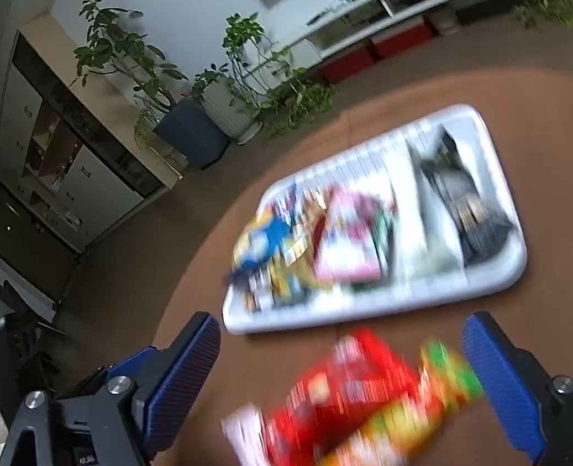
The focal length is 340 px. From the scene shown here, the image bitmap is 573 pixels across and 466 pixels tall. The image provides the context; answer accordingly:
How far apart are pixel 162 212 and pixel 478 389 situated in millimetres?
3097

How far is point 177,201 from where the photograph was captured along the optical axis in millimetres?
2878

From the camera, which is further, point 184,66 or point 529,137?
point 184,66

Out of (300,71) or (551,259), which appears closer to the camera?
(551,259)

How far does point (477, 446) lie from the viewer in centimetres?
14.3

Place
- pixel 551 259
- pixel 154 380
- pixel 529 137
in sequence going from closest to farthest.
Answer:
pixel 154 380
pixel 551 259
pixel 529 137

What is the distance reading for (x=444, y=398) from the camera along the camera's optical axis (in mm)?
162

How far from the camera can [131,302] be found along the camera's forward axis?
7.482 feet

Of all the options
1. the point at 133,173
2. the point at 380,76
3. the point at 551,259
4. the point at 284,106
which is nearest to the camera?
the point at 551,259

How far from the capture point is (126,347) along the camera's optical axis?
6.294ft

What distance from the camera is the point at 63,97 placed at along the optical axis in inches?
105.01

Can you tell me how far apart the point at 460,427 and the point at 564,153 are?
9.25 inches

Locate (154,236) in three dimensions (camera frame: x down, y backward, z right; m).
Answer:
(0.038, -2.726, -1.124)

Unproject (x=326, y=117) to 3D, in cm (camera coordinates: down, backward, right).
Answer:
(-66.1, -184.8, 21.9)

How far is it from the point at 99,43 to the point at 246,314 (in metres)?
2.755

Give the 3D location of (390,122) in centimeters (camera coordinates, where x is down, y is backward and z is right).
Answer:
(-14.7, -41.4, 13.5)

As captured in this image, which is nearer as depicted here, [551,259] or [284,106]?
[551,259]

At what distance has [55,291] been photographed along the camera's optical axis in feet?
14.230

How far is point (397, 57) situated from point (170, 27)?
1.754 metres

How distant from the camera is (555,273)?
0.554ft

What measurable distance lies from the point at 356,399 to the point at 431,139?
0.844 feet

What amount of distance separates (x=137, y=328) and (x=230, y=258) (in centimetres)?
181.3

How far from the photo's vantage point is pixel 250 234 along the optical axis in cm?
35.8
